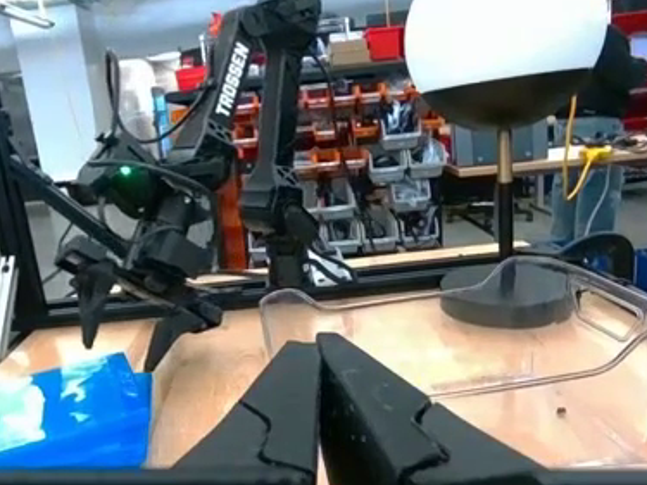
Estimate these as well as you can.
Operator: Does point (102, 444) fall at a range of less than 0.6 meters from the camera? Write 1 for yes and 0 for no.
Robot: 1
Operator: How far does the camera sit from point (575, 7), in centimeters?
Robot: About 58.8 centimeters.
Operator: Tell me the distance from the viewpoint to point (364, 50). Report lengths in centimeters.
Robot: About 219.1 centimeters.
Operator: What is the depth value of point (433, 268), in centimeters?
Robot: About 78.4 centimeters.
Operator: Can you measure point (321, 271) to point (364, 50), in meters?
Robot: About 1.635 meters.
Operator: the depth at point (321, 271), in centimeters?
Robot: About 75.7 centimeters.
